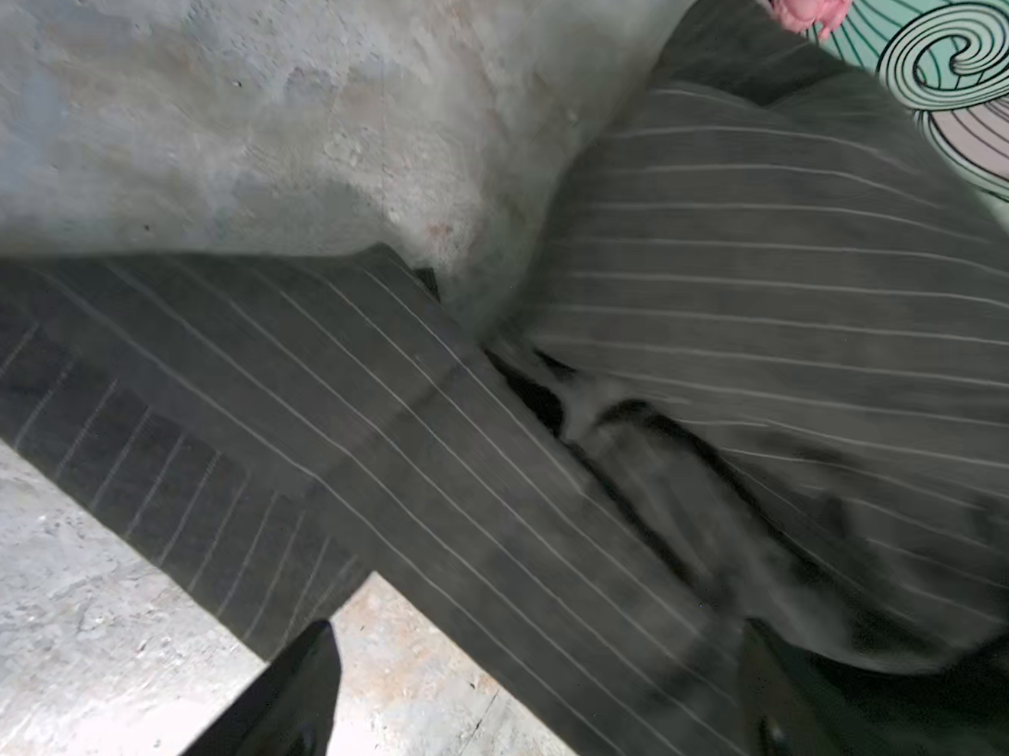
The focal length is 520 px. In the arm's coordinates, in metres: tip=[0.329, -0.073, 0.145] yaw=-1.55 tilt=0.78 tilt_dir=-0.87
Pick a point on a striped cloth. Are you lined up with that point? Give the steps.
Striped cloth: pixel (789, 412)
Where the gripper would land if it went straight down: (337, 494)
Error right in the picture ~ 0.143 m
Error up in the picture ~ 0.025 m
Picture right, in the arm's axes = (cos(yaw), sin(yaw)) = (cos(-1.55), sin(-1.55)) = (0.021, -1.000)
Picture up, in the arm's axes = (-sin(yaw), cos(yaw)) = (1.000, 0.021)
Move = error right * picture right + error up * picture up = 0.143 * (0.021, -1.000) + 0.025 * (1.000, 0.021) = (0.028, -0.142) m
New position = tip + move = (0.329, -0.073) + (0.028, -0.142) = (0.357, -0.215) m
Distance to move = sqrt(0.028**2 + (-0.142)**2) = 0.145 m
Lined up (within 0.02 m)? 0.145 >= 0.02, so no
